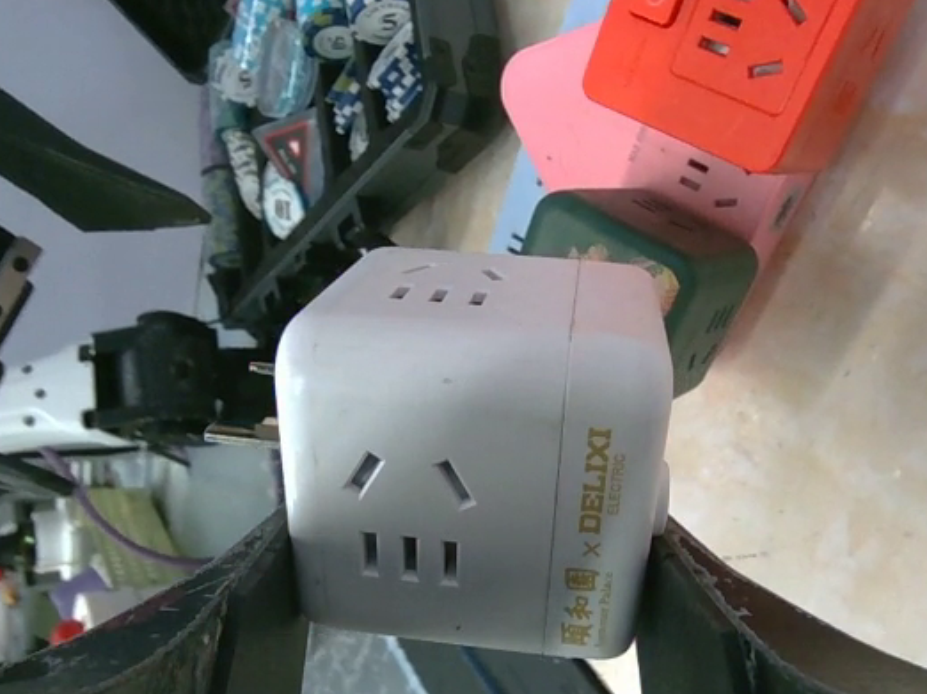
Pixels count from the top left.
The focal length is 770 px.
From the middle of the image, which direction, right or left, should a sideways sweep go so that it meets the green socket cube at 627,228 on its way to the border?
A. left B. right

B.

To push the green socket cube at 627,228 away from the white cube adapter, which side of the green socket cube at 627,228 does my hand go on, left or right, from the camera's view?
A. right B. left

B.

For an observer way out past the white cube adapter and the green socket cube at 627,228, facing the camera, which would be the foreground object, the green socket cube at 627,228 or the white cube adapter?
A. the white cube adapter B. the green socket cube

B.

